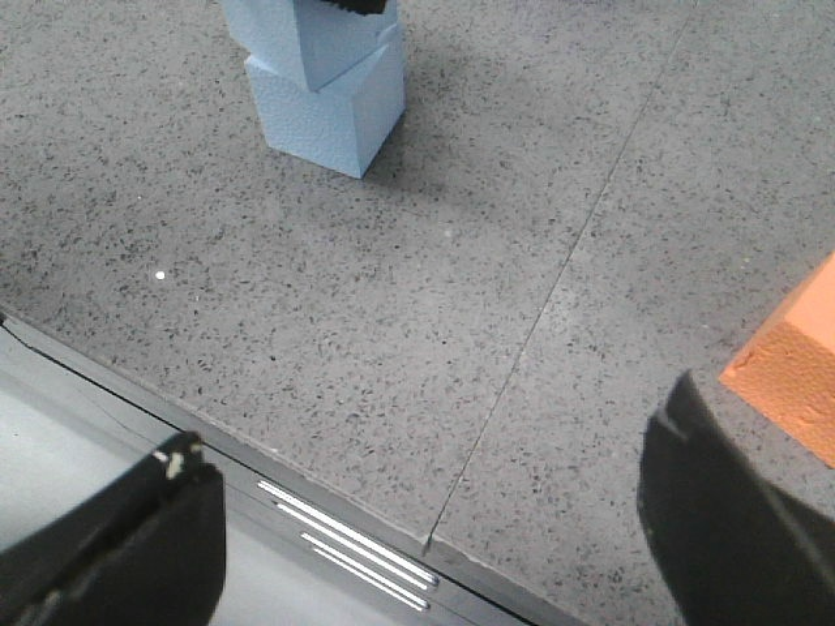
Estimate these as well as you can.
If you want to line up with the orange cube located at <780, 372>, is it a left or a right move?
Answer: Right.
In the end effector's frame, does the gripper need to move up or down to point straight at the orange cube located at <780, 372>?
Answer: Down.
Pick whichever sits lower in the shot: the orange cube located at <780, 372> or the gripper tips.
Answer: The gripper tips.
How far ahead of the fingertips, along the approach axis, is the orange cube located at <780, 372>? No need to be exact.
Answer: 0.14 m.
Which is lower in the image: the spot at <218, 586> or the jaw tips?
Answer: The spot at <218, 586>.
